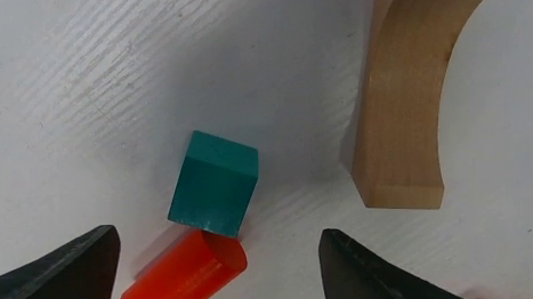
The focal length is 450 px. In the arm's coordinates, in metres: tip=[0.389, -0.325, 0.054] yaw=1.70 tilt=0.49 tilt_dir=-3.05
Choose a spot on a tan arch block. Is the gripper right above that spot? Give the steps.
Tan arch block: at (422, 81)
Where the gripper would land: (219, 233)
Gap right in the image ~ 0.067 m
Gap up in the image ~ 0.050 m
Image right, in the arm's axes = (cos(yaw), sin(yaw)) = (cos(1.70), sin(1.70)) = (-0.129, 0.992)
Image up, in the arm's axes = (-sin(yaw), cos(yaw)) = (-0.992, -0.129)
Move = gap right * image right + gap up * image up = 0.067 * (-0.129, 0.992) + 0.050 * (-0.992, -0.129) = (-0.058, 0.060) m
Target = tip + move = (0.389, -0.325) + (-0.058, 0.060) = (0.331, -0.265) m
Length of the move = sqrt((-0.058)**2 + 0.060**2) = 0.083 m
Lined up (within 0.02 m)? 0.083 >= 0.02, so no
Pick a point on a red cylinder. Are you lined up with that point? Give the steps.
Red cylinder: at (184, 285)
Where the gripper would land: (219, 233)
Gap right in the image ~ -0.013 m
Gap up in the image ~ -0.024 m
Image right, in the arm's axes = (cos(yaw), sin(yaw)) = (cos(1.70), sin(1.70)) = (-0.129, 0.992)
Image up, in the arm's axes = (-sin(yaw), cos(yaw)) = (-0.992, -0.129)
Move = gap right * image right + gap up * image up = -0.013 * (-0.129, 0.992) + (-0.024) * (-0.992, -0.129) = (0.025, -0.010) m
Target = tip + move = (0.389, -0.325) + (0.025, -0.010) = (0.414, -0.335) m
Length of the move = sqrt(0.025**2 + (-0.010)**2) = 0.027 m
Lined up (within 0.02 m)? 0.027 >= 0.02, so no
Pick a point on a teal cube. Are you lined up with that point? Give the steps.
Teal cube: at (213, 180)
Where the gripper would land: (219, 233)
Gap right in the image ~ -0.001 m
Gap up in the image ~ 0.019 m
Image right, in the arm's axes = (cos(yaw), sin(yaw)) = (cos(1.70), sin(1.70)) = (-0.129, 0.992)
Image up, in the arm's axes = (-sin(yaw), cos(yaw)) = (-0.992, -0.129)
Move = gap right * image right + gap up * image up = -0.001 * (-0.129, 0.992) + 0.019 * (-0.992, -0.129) = (-0.019, -0.003) m
Target = tip + move = (0.389, -0.325) + (-0.019, -0.003) = (0.370, -0.328) m
Length of the move = sqrt((-0.019)**2 + (-0.003)**2) = 0.019 m
Lined up (within 0.02 m)? 0.019 < 0.02, so yes
